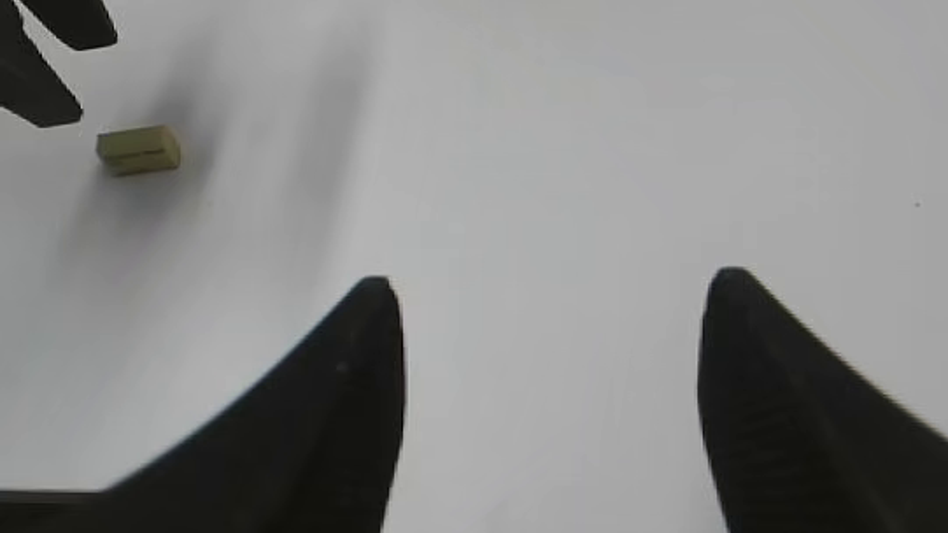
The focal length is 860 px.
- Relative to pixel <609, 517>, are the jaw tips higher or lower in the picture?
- higher
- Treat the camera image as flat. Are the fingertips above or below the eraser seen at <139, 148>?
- below
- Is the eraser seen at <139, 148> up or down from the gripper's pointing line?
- down
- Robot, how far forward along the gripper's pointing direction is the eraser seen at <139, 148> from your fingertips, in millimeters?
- 277 millimeters
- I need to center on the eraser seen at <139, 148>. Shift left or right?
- left
